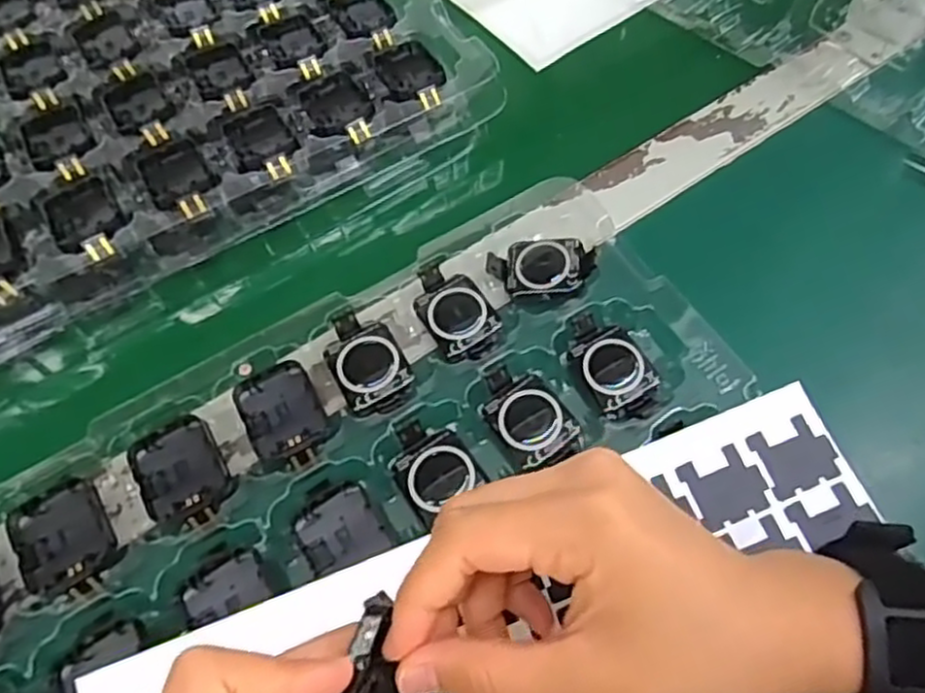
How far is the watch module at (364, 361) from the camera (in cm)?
33.5
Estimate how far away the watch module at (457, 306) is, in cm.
35.0
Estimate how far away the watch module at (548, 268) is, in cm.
36.1
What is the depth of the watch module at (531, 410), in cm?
32.3
